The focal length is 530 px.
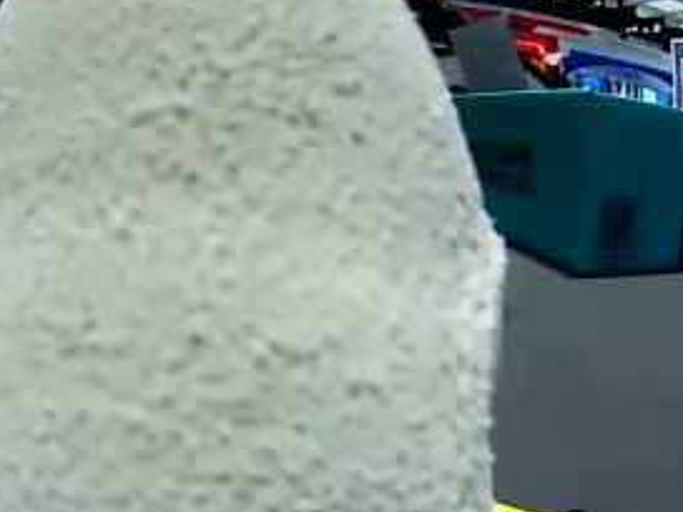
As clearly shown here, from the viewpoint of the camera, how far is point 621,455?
0.169 meters

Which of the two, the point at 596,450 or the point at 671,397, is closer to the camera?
the point at 596,450

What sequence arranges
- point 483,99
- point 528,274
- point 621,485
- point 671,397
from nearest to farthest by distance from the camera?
point 621,485, point 671,397, point 528,274, point 483,99

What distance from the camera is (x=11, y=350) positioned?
0.139ft

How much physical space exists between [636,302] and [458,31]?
0.719 meters

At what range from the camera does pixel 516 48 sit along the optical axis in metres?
0.765

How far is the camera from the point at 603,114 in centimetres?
35.8

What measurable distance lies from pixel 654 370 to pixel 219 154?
10.44 inches

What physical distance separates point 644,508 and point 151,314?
0.555ft

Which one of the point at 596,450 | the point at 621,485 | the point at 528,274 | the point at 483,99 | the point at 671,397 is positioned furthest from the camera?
the point at 483,99

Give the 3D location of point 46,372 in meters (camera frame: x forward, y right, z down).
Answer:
(0.042, -0.026, 0.010)

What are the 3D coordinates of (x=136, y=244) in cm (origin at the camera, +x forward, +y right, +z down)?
(4.5, -1.8, -0.1)

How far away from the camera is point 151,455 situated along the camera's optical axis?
4.1 centimetres

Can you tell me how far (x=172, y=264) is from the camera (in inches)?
1.76

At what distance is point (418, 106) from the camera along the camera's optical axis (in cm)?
5.4

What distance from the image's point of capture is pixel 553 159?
1.347 feet

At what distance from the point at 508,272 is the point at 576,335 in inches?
4.95

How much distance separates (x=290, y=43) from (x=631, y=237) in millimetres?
418

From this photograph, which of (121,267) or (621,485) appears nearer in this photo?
(121,267)

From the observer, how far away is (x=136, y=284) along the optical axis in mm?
44

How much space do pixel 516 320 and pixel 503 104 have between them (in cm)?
25.5

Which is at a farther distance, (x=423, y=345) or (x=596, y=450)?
(x=596, y=450)

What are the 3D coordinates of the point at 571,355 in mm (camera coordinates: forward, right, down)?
(256, 121, 48)
